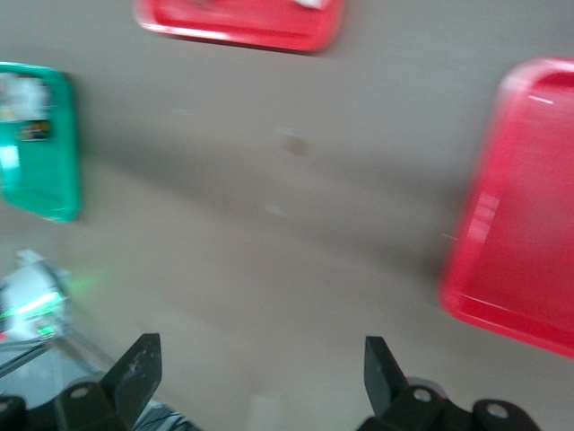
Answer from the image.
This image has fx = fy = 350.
What's the depth to pixel (43, 256)? (in millimetres)
927 millimeters
Find the depth of pixel (163, 400). (in millimetres)
869 millimeters
What distance is pixel (113, 240) from the camera at? (in millimetres)
785 millimeters
Pixel (465, 307) closer than pixel (100, 257)?
yes
